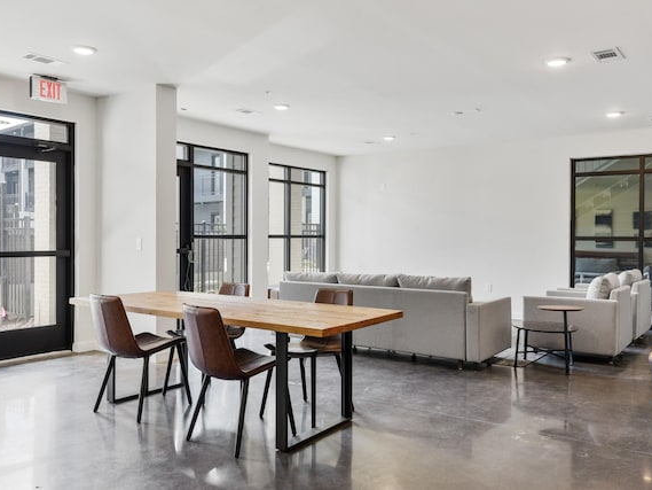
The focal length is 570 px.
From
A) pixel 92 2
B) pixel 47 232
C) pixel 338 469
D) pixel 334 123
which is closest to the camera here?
pixel 338 469

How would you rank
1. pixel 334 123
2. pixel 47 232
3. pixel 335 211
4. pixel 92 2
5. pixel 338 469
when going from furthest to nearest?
pixel 335 211
pixel 334 123
pixel 47 232
pixel 92 2
pixel 338 469

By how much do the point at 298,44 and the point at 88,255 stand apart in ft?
10.9

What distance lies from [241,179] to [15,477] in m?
5.85

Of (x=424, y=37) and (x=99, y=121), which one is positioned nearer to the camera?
(x=424, y=37)

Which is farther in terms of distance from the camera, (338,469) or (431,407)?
(431,407)

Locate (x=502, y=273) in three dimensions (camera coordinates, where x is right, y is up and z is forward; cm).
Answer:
(275, -45, 897)

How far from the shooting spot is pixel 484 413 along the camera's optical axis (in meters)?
4.02

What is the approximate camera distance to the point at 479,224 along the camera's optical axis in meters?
9.20

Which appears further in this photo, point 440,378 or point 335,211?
point 335,211

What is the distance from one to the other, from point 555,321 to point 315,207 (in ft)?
18.3

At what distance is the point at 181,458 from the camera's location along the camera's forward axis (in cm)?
316

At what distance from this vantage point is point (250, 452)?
326 centimetres

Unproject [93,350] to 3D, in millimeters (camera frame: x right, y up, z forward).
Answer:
(-2489, -1128, 6113)

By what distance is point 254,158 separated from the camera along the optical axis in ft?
27.5

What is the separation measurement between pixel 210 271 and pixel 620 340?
499cm

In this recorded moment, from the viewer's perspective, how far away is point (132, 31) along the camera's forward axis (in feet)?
13.7

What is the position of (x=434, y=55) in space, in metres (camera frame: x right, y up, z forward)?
(0.90, 1.56, 4.75)

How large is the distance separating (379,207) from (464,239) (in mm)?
1672

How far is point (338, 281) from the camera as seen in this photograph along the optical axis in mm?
6186

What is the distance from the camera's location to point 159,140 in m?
5.68

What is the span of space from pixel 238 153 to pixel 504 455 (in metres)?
6.00

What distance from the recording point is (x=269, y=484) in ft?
9.30
